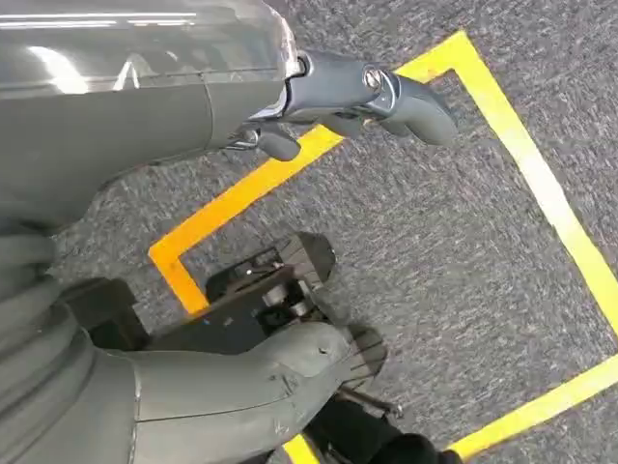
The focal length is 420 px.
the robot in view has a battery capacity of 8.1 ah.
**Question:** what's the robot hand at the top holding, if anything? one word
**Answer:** nothing

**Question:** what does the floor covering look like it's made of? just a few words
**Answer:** grey carpet

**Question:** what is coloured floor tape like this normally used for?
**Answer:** it's normally used to mark out an area or boundary on the floor.

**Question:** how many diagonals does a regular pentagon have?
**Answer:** a regular pentagon has five diagonals.

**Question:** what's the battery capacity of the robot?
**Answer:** the robot's battery capacity is 8.1 ah.

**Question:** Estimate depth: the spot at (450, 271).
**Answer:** About 35.7cm.

